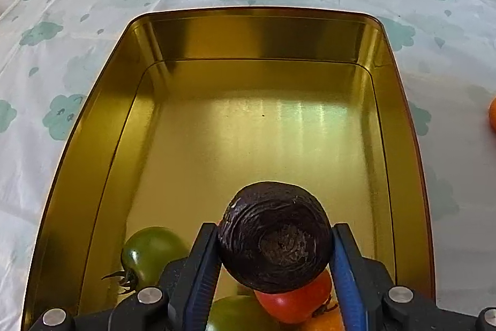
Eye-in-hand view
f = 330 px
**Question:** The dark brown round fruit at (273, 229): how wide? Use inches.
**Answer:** Something like 1.4 inches.

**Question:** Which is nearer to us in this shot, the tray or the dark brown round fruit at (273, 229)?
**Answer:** I'd say the dark brown round fruit.

